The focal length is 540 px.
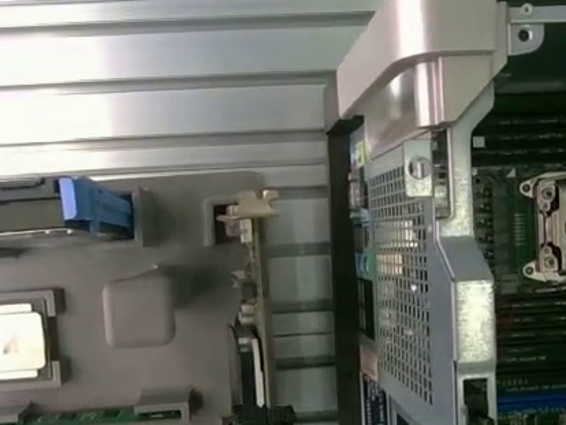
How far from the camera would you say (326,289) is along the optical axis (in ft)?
1.246

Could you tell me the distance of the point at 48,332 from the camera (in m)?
0.343

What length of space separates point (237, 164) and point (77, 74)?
127 mm

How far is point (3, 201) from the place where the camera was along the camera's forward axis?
211 mm

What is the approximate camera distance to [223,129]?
1.243 feet

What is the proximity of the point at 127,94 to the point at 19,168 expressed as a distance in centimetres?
9.1

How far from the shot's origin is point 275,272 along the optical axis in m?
0.377

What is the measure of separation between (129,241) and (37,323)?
0.283ft

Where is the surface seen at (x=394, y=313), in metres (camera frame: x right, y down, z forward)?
(0.059, 0.054, 0.289)

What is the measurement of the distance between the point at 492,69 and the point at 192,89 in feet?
0.703

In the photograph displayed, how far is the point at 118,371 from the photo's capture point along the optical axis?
353 mm

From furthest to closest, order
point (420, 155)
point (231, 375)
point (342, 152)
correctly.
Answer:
1. point (342, 152)
2. point (231, 375)
3. point (420, 155)

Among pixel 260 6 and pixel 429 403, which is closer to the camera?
pixel 429 403

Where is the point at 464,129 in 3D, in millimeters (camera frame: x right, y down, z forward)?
(76, -35, 235)

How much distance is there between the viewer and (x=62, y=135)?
0.366 m

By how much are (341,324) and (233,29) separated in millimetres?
218

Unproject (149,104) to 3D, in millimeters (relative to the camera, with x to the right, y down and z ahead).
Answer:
(-93, -75, 375)

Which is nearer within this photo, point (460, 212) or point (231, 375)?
point (460, 212)

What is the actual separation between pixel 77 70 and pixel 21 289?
15.5cm

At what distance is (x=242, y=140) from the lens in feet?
1.247

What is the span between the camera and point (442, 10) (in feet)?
0.725

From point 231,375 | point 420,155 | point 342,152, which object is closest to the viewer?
point 420,155

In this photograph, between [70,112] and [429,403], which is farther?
[70,112]
